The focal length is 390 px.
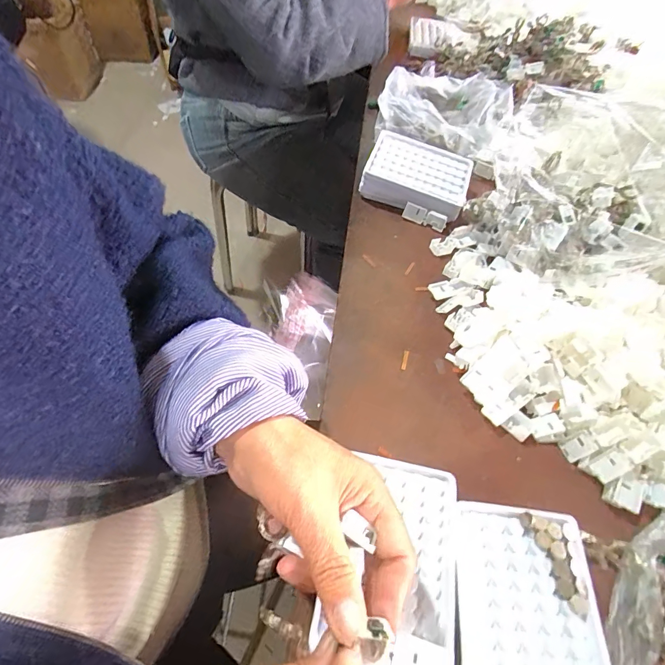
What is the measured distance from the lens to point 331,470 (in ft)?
0.742

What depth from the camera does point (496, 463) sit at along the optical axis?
0.339 meters

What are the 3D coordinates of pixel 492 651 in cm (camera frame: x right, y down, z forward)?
(10.4, 20.8, 25.4)

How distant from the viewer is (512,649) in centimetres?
25.5

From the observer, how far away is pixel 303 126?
2.710ft

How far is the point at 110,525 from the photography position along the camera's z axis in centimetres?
26.2

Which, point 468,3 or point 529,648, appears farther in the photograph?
point 468,3

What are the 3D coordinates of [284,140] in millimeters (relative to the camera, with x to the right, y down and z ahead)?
(-99, -398, 806)

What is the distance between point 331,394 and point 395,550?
160 millimetres

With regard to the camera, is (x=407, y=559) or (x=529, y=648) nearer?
(x=407, y=559)

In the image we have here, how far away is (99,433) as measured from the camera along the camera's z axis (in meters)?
0.222

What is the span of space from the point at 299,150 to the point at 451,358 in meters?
0.632

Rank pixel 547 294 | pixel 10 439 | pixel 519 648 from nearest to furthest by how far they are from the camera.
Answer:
pixel 10 439 < pixel 519 648 < pixel 547 294

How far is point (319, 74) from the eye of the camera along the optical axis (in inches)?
24.68

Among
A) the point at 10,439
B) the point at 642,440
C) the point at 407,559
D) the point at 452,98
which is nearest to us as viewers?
the point at 10,439

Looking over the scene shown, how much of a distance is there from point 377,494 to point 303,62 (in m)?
0.628

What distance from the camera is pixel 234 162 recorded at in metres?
0.811

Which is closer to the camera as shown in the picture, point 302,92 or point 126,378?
point 126,378

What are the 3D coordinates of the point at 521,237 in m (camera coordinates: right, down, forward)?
(0.211, -0.107, 0.437)

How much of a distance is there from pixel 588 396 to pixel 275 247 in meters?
1.309

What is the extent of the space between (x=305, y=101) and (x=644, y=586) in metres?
0.904

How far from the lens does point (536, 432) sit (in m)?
0.348

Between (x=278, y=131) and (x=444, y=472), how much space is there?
727 mm
